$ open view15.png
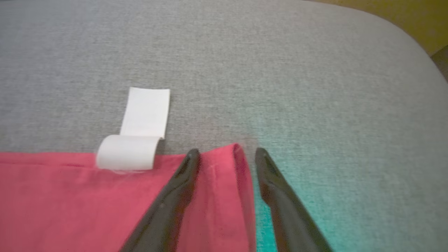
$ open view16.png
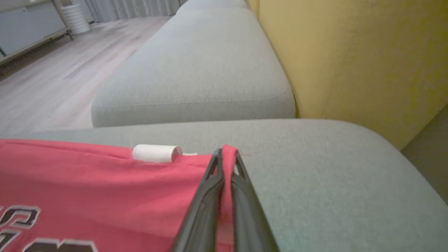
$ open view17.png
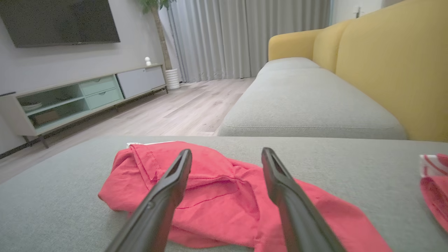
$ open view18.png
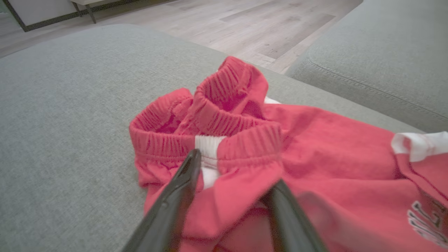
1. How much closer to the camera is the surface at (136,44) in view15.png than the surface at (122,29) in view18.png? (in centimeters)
21.6 centimeters
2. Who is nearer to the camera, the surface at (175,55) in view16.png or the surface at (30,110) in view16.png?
The surface at (175,55) in view16.png
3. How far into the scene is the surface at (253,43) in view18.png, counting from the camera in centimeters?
115.9 centimeters
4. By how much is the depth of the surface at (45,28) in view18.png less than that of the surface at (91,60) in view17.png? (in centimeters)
73.4 centimeters
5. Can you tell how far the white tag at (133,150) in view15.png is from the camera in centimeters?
9.5 centimeters
